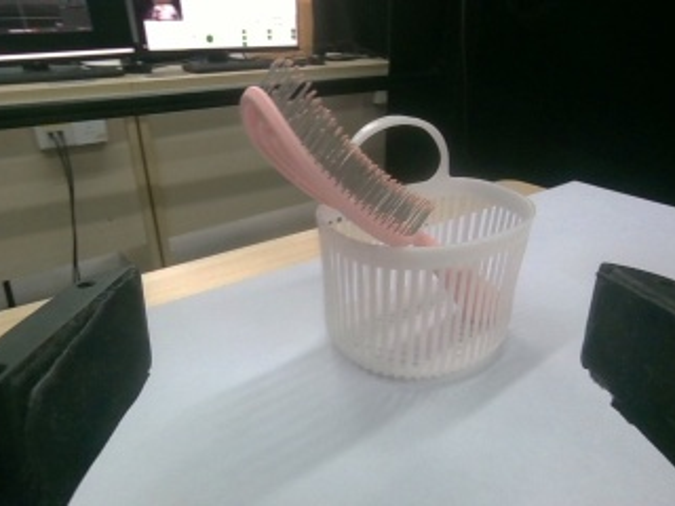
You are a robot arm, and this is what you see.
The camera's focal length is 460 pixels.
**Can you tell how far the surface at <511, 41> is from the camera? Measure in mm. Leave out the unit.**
1284

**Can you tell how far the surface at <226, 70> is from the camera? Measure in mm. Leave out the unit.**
1489

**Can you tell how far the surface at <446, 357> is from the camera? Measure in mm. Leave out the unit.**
272

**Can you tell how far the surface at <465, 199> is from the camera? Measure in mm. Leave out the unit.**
333

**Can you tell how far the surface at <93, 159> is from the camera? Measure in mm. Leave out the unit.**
1245

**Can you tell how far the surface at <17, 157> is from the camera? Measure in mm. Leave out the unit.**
1136

